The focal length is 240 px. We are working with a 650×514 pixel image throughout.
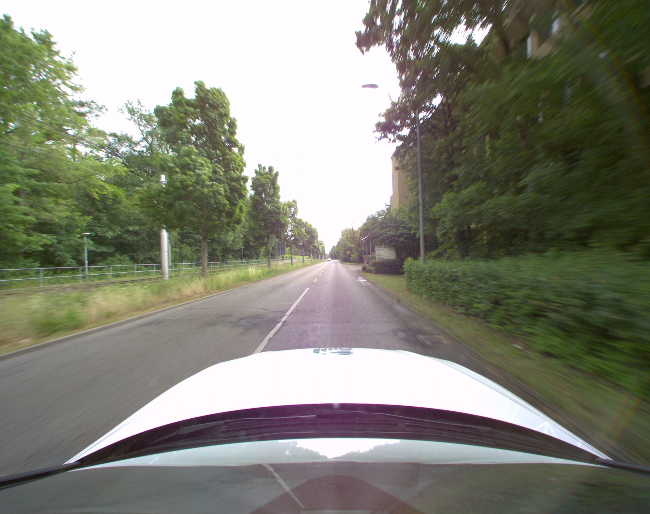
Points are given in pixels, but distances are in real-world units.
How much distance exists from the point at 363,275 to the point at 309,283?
5.57 m

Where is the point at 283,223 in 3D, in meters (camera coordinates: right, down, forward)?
(-4.83, -3.26, 25.43)

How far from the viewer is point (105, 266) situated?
23.3m

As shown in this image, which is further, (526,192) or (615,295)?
(526,192)

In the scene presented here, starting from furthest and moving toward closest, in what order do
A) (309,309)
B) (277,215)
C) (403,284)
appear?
(277,215)
(403,284)
(309,309)

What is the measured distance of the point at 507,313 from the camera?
14.9ft

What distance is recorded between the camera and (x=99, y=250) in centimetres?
2321

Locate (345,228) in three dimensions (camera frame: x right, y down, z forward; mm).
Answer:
(3640, -6046, 55649)

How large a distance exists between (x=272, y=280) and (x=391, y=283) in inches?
342

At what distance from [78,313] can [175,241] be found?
92.5ft

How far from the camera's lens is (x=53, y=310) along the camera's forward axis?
17.9ft

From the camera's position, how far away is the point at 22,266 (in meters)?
16.7

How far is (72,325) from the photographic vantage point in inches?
213

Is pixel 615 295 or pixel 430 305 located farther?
pixel 430 305

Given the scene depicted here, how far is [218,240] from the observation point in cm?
3997

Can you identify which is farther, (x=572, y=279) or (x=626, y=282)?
(x=572, y=279)

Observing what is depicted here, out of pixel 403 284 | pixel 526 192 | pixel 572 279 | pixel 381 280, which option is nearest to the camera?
pixel 572 279

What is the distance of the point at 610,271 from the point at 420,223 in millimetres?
6613

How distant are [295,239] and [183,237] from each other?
18374 mm

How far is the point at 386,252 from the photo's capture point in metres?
22.4

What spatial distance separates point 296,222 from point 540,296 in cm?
3585

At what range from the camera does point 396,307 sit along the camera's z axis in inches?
292

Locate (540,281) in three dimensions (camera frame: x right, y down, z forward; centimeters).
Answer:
(301, 37, 347)
